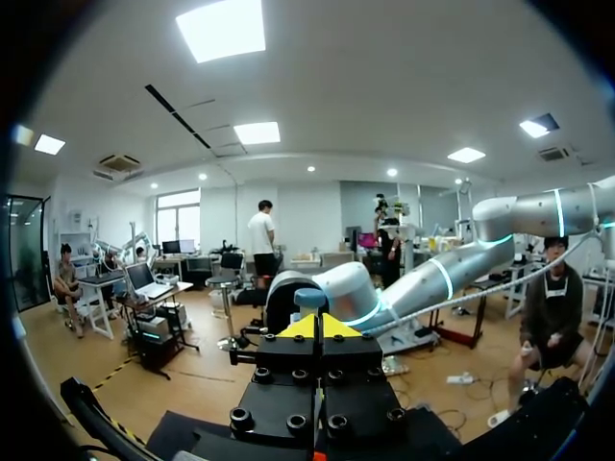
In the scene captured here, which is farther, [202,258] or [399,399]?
[202,258]

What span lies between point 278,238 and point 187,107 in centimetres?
366.1

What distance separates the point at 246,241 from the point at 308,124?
3207 mm

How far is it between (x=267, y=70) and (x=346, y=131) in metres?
1.607

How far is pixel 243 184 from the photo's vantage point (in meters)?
4.762

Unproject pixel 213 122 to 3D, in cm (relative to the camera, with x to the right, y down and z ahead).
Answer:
(-130.4, -148.9, 201.1)

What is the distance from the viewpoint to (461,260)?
0.355 meters

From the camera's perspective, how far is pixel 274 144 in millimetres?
2982

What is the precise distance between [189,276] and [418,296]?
5.251 meters

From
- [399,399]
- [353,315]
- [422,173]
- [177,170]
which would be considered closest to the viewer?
[353,315]

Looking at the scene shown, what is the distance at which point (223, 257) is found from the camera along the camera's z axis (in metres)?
2.113

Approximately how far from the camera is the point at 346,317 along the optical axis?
0.351 m

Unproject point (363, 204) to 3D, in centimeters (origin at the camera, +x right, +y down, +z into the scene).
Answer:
(122.2, -96.6, 525.0)

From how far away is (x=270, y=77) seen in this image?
139.7 cm

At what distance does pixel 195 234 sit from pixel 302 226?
2.925m

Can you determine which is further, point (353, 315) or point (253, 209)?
point (253, 209)

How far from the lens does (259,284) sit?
8.140ft

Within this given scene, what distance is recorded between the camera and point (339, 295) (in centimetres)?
35.0

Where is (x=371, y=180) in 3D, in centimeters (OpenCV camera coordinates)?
(141.7, -159.2, 508.0)

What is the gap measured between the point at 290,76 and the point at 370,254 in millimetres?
3813

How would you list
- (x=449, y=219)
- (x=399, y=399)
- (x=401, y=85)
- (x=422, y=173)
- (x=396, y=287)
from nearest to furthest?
(x=396, y=287)
(x=399, y=399)
(x=401, y=85)
(x=422, y=173)
(x=449, y=219)

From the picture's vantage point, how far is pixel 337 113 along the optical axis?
2.164m
